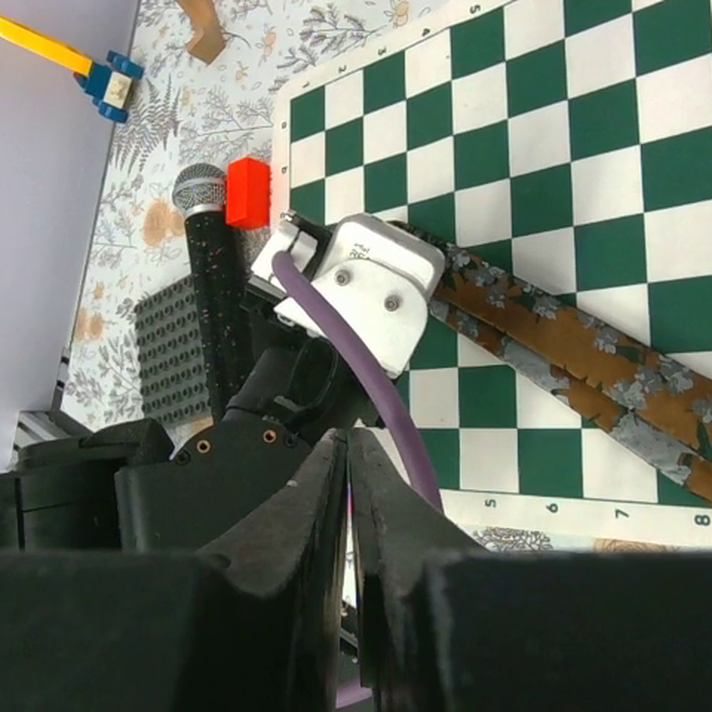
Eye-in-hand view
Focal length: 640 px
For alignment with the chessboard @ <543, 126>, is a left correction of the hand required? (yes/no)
no
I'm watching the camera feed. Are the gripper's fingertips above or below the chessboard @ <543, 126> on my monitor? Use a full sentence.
In the 2D image, the gripper's fingertips are below the chessboard @ <543, 126>.
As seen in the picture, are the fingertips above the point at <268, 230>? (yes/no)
No.
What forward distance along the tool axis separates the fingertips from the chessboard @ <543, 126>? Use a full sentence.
Projected onto the approach axis, the distance from the fingertips to the chessboard @ <543, 126> comes to 26.0 cm.
